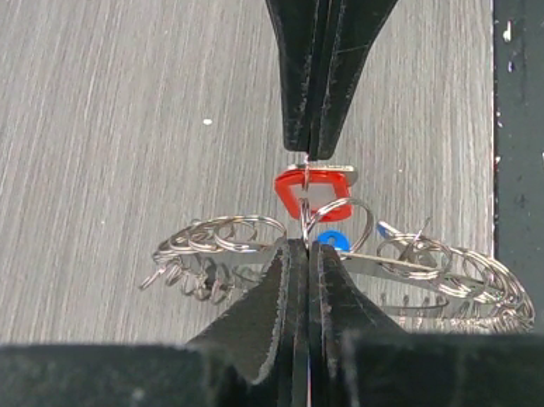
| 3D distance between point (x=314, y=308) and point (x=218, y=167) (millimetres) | 277 |
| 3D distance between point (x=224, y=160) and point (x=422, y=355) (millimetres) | 340 |
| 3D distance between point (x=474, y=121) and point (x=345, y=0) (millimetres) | 262 |
